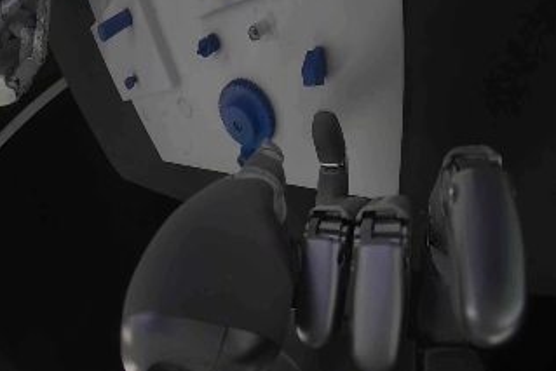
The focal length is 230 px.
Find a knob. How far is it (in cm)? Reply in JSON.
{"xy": [244, 114], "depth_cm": 20.5}
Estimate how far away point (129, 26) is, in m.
0.210
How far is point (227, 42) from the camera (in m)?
0.192
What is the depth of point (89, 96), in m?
0.415
